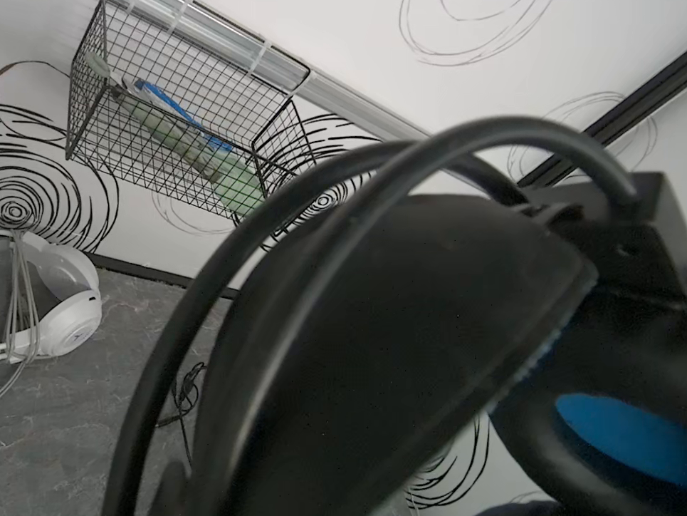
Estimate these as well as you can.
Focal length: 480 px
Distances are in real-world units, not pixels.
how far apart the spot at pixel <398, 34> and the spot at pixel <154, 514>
My estimate is 64.5 cm.

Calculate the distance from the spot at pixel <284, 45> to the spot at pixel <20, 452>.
roughly 55.7 cm

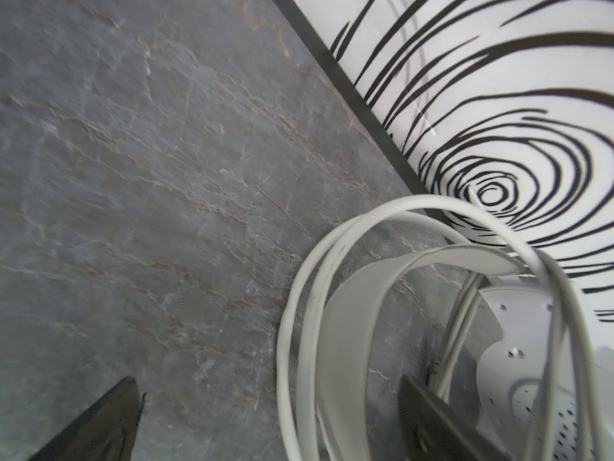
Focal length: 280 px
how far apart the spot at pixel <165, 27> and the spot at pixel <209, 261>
My estimate is 10.8 cm.

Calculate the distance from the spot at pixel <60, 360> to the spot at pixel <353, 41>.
roughly 24.0 cm

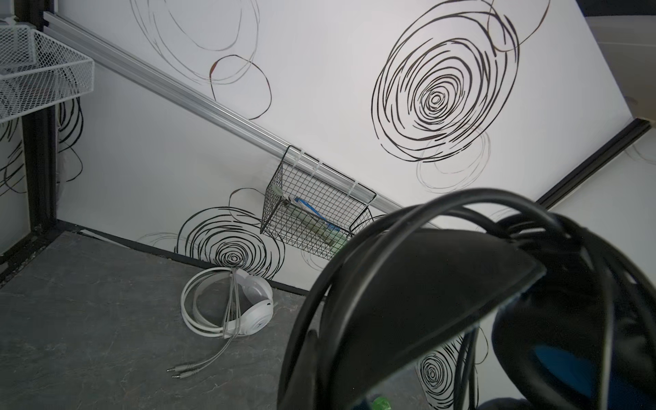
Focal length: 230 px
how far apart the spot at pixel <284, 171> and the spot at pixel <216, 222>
My estimate is 26.8 cm.

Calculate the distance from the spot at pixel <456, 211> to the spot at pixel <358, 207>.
roughly 55.2 cm

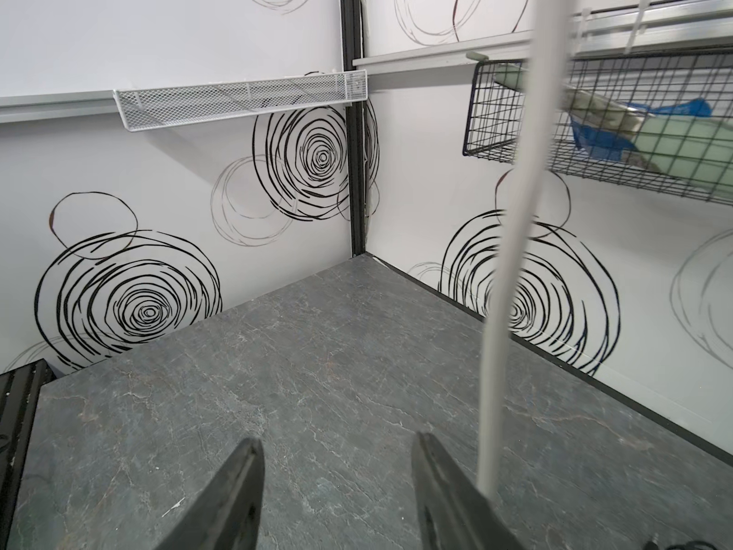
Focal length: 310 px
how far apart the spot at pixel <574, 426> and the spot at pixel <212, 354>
My estimate is 55.9 cm.

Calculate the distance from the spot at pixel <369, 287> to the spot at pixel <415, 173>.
roughly 25.9 cm

